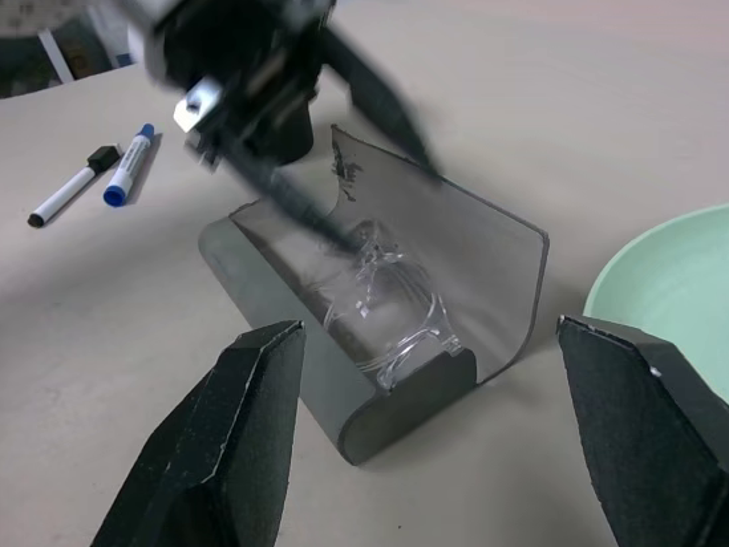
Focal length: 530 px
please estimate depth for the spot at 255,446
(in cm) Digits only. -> 7.2
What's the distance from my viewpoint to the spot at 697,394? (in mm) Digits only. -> 67
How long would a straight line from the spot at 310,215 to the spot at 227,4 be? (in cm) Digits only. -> 7.9
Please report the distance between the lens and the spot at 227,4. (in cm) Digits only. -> 18.4
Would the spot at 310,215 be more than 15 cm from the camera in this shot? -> Yep.
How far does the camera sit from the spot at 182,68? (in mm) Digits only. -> 195
